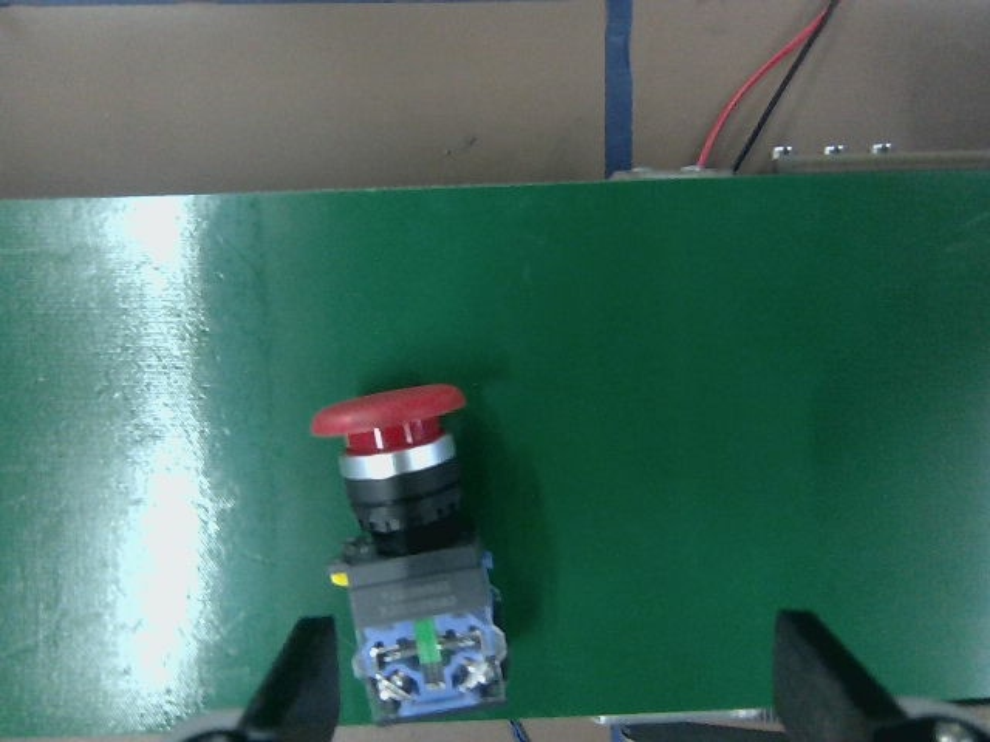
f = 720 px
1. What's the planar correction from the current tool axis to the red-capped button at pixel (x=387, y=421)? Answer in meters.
left 0.039 meters, up 0.045 meters
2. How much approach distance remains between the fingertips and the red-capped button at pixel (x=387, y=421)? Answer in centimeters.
2.1 centimeters
